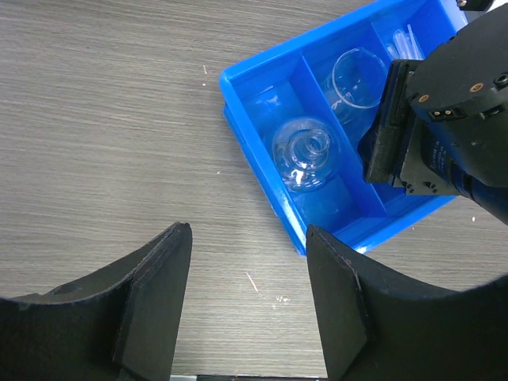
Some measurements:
Determine the axial distance between the fingertips and the blue divided tray near (271, 89). Give it in m. Answer in JSON.
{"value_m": 0.230}
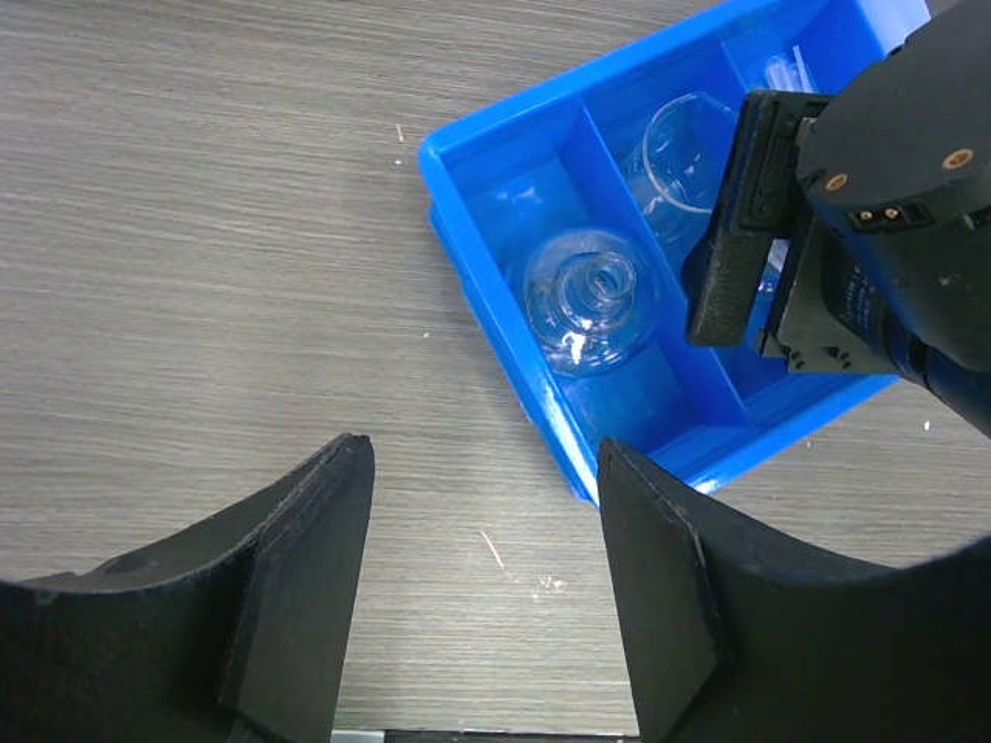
Determine the axial distance between the fingertips and the blue divided tray near (524, 171). Give it in m. Answer in JSON.
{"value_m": 0.227}
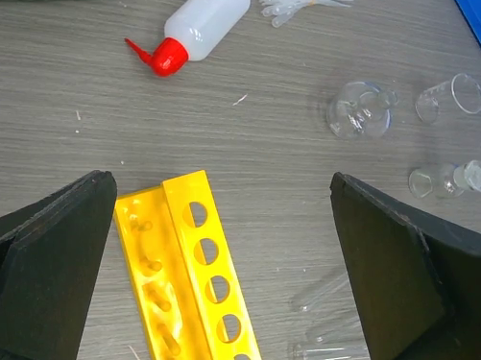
Determine the axial distance between the fingertips and the yellow rack near (189, 313). Give it in m. Answer in JSON.
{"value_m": 0.007}
